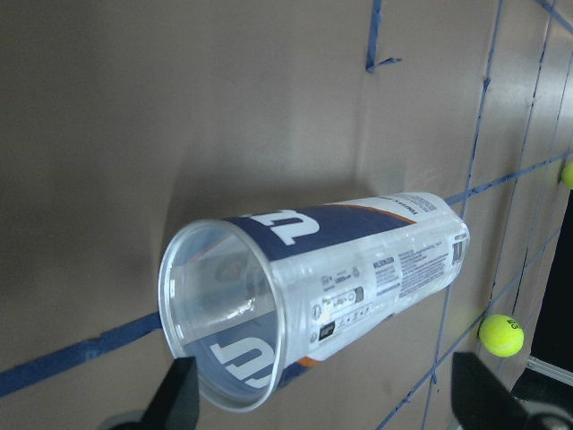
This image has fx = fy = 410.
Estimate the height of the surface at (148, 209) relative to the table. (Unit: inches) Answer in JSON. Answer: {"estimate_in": 0}
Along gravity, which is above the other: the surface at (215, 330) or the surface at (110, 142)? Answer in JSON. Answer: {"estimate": "surface at (215, 330)"}
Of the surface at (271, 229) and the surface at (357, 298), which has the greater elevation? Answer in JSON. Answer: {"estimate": "surface at (357, 298)"}
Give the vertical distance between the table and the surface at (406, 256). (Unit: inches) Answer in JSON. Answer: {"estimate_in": 3}
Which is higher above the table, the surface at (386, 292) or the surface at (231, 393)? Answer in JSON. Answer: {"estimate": "surface at (386, 292)"}
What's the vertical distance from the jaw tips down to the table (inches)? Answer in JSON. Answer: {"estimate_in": 3}
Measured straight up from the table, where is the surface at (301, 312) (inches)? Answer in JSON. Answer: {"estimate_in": 3}
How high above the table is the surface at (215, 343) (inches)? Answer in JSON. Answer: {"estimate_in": 1}
